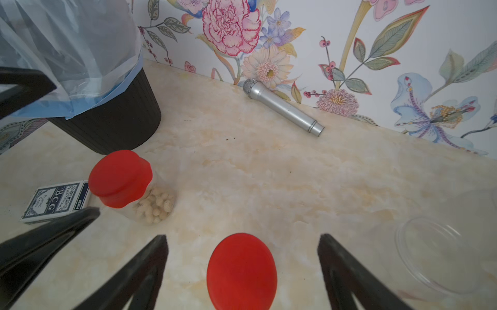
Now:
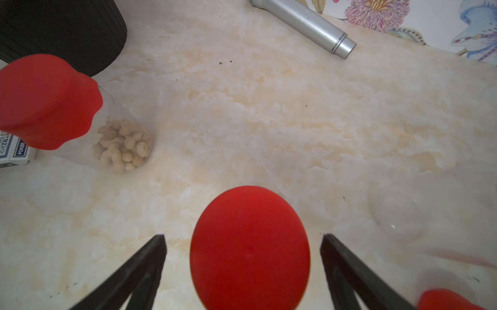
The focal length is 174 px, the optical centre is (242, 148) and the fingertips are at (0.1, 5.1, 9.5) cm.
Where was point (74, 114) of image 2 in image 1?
[137, 186]
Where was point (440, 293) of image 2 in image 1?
out of view
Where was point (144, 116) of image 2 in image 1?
[169, 179]
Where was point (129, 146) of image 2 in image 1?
[158, 203]
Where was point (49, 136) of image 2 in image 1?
[121, 199]
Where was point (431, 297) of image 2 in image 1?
out of view
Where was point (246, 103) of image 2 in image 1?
[245, 169]
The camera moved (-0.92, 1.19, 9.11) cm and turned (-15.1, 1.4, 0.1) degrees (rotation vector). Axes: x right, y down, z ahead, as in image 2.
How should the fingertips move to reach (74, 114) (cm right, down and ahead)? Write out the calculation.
Same point in image 1: (137, 186)
Lens distortion: small
With the camera's turn undone = (137, 186) rotated by (15.1, -1.4, -0.1) degrees = (134, 140)
Parallax in x = 134 - 74 = 60 px
Pixels from centre = 134 - 242 = -108 px
Depth = (focal length × move right - pixels from centre × move ahead) / parallax = (174 × (-0.92) - (-108) × 9.11) / 60 = (-160.08 - (-983.88)) / 60 = 823.8 / 60 = 13.7 cm
Right of the camera ≈ -13.3 cm
Down from the camera ≈ -2.5 cm
From the fingertips = (right, down, depth) - fingertips = (-13.3, -2.5, 13.7) - (0.1, 5.1, 9.5) = (-13.4, -7.6, 4.2) cm
Between the fingers? no
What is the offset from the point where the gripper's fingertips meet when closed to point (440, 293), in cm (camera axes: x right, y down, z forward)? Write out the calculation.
Same point in image 1: out of view, so can't triangulate
Estimated depth ≈ 18.4 cm
Right of the camera ≈ 20.9 cm
Down from the camera ≈ 14.4 cm
From the fingertips = (right, down, depth) - fingertips = (20.9, 14.4, 18.4) - (0.1, 5.1, 9.5) = (20.8, 9.3, 8.9) cm
Between the fingers? no
